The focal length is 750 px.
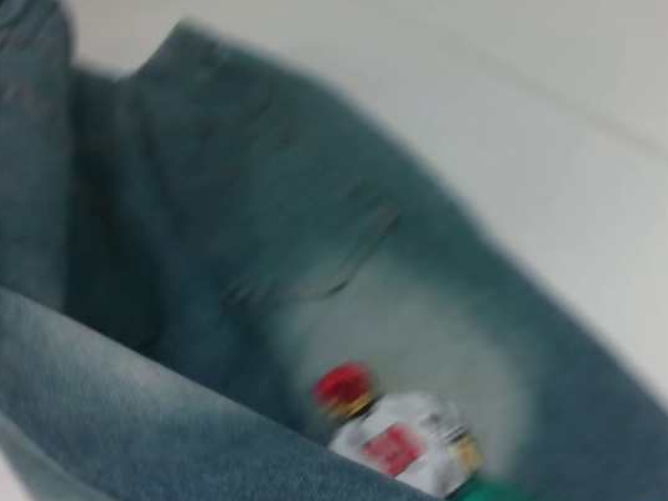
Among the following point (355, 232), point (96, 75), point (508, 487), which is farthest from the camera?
point (96, 75)

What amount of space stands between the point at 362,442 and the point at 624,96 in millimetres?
278

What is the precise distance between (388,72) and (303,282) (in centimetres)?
18.9

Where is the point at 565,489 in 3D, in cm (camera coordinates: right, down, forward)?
(9.3, 9.5, 30.0)

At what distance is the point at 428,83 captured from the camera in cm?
49.8

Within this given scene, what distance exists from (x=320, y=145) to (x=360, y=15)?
16.7cm

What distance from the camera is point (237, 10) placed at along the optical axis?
621 mm

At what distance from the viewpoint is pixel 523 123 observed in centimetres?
45.6

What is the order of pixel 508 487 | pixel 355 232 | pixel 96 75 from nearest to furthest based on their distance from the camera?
pixel 508 487 → pixel 355 232 → pixel 96 75

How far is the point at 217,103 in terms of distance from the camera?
1.670ft

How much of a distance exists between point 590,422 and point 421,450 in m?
0.072

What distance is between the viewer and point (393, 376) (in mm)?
346

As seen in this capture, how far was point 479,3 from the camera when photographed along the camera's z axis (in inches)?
22.05

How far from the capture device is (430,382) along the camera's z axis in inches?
13.40

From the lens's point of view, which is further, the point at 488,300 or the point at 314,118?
the point at 314,118

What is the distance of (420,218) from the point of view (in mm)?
410

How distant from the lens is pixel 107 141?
48.5 cm

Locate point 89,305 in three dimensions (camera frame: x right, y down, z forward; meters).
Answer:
(-0.129, 0.029, 0.402)

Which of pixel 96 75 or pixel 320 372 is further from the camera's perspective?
pixel 96 75

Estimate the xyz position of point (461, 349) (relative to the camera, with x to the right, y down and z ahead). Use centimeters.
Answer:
(6.0, 4.6, 35.1)

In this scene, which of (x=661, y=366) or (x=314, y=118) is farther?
(x=314, y=118)

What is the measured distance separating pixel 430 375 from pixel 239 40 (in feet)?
1.153

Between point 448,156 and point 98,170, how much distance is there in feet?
0.702
